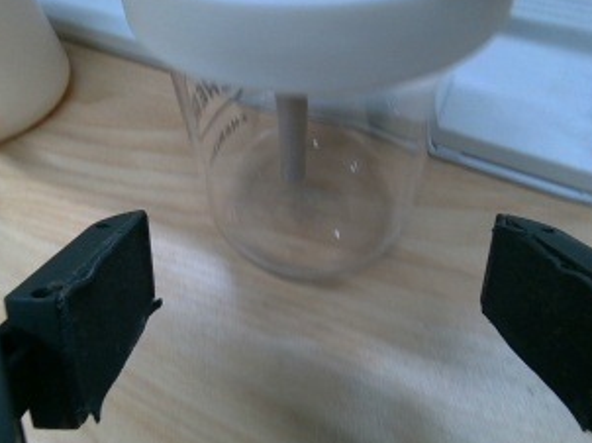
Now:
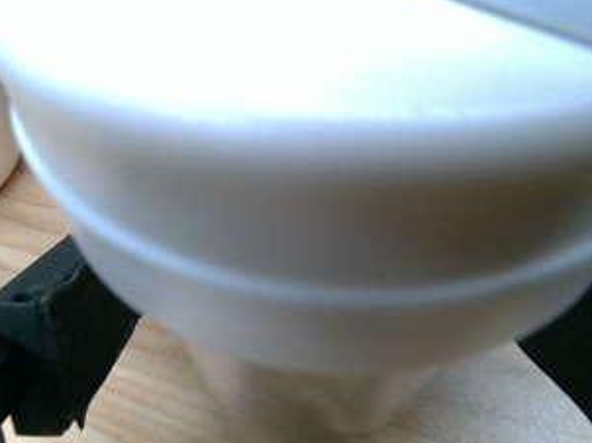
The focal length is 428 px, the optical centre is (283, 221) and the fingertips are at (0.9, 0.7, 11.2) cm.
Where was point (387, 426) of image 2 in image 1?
[380, 260]
